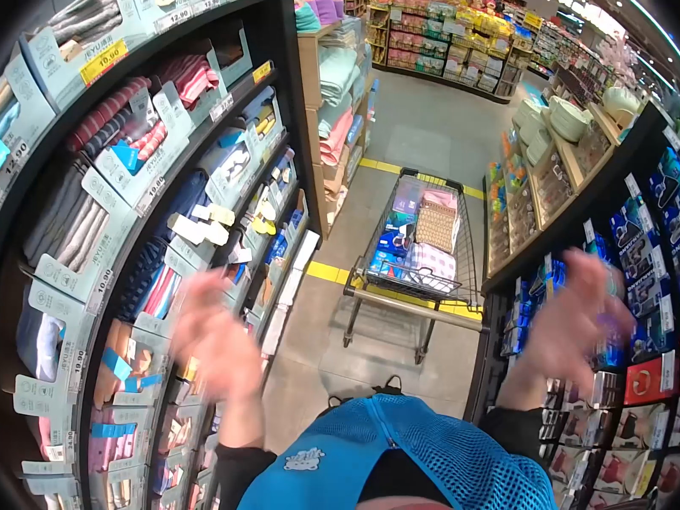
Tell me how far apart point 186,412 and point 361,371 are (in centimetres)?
105.3

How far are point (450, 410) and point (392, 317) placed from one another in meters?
0.712

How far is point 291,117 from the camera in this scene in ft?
2.864

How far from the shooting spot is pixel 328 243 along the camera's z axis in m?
1.802

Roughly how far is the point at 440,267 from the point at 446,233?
0.552 feet

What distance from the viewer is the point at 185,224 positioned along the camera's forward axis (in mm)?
521

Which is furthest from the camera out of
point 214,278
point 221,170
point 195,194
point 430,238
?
point 430,238

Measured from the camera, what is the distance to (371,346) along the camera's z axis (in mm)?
1532

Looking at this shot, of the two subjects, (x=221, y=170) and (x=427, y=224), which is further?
(x=427, y=224)

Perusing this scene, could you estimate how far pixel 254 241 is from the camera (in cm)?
90.3

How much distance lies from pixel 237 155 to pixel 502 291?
161.3cm

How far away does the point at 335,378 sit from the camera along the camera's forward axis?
4.700 ft

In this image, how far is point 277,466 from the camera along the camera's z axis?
23.8 cm

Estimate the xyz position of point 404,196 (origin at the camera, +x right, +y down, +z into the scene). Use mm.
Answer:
(303, -277, 1186)

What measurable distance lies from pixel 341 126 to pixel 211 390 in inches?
48.00

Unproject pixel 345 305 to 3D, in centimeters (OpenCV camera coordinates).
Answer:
(3.4, 32.7, 169.3)

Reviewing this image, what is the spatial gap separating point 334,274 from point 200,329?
149.8 centimetres

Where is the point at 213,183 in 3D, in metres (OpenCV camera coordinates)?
(-0.329, -0.187, 0.605)

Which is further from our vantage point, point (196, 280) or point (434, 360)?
point (434, 360)

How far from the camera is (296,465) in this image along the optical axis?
0.237 m

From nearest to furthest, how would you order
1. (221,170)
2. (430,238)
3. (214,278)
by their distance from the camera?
(221,170) < (214,278) < (430,238)

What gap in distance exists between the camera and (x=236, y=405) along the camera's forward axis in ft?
0.929
